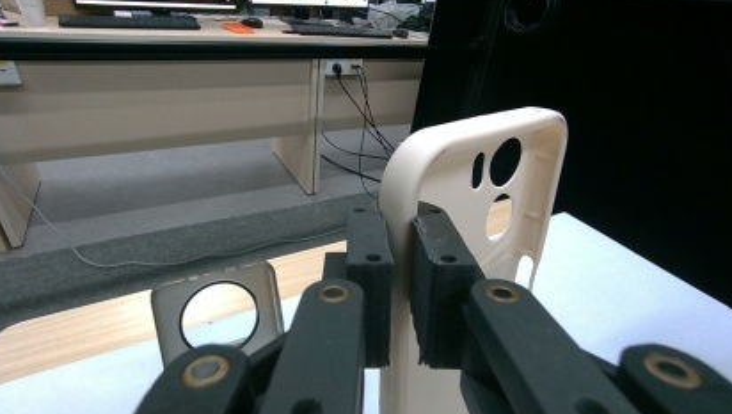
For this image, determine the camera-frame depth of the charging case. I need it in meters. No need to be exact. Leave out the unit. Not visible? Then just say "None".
None
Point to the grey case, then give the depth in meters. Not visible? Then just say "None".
(215, 313), 0.4 metres
